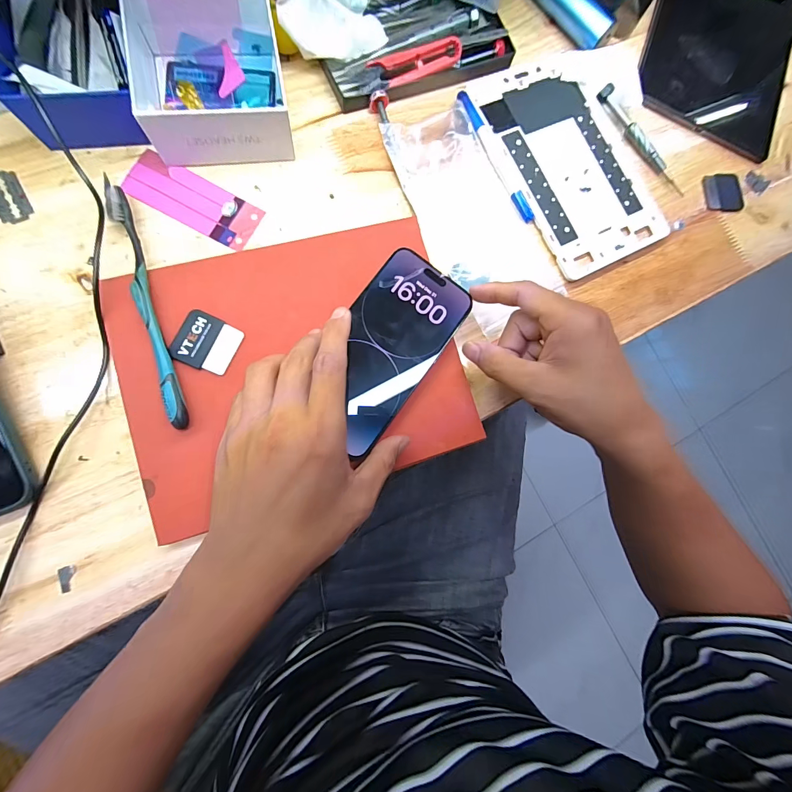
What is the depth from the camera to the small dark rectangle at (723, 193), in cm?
35.4
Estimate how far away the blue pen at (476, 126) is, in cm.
31.3
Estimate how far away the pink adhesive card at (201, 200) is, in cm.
27.7
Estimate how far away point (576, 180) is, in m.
0.33
